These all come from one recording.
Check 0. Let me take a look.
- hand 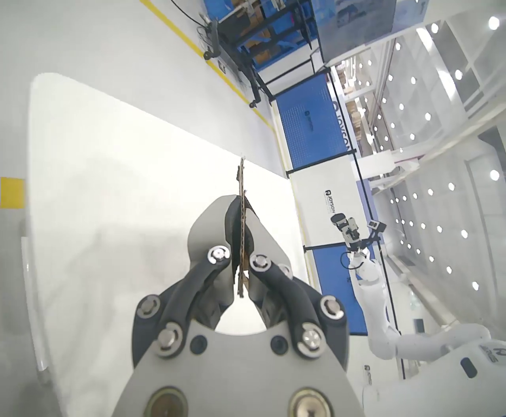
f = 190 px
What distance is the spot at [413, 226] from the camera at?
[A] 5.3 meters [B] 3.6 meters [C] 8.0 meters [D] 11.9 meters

[A] 5.3 meters

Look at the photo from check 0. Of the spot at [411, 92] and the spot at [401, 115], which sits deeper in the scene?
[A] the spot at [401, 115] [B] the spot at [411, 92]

[A] the spot at [401, 115]

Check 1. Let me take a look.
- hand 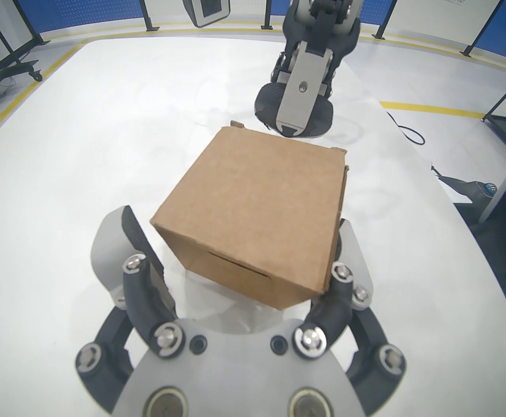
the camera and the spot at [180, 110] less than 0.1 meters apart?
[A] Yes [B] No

[B] No

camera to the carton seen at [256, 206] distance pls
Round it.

0.1 meters

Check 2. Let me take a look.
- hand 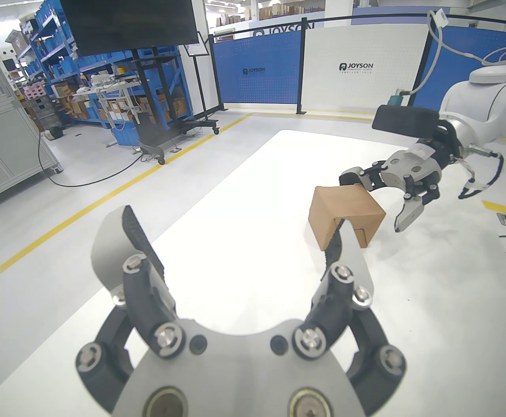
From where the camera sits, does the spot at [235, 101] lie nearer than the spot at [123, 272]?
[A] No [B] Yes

[A] No

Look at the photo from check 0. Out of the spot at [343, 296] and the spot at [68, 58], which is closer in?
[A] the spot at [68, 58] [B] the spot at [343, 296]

[A] the spot at [68, 58]

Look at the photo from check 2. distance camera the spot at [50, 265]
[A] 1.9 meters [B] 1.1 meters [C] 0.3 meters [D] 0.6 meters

[B] 1.1 meters

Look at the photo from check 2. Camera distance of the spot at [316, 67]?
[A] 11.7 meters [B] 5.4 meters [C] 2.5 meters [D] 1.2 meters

[C] 2.5 meters

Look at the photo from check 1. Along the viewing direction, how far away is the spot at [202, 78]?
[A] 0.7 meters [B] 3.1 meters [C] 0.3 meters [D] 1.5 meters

[C] 0.3 meters

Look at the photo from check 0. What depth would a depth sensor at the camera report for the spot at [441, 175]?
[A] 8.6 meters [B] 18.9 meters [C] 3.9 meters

[C] 3.9 meters

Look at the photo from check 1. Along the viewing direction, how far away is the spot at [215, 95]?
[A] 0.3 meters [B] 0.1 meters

[A] 0.3 meters

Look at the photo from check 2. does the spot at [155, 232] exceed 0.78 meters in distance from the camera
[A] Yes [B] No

[A] Yes

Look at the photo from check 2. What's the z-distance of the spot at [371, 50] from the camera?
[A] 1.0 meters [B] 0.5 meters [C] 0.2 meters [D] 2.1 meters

[D] 2.1 meters

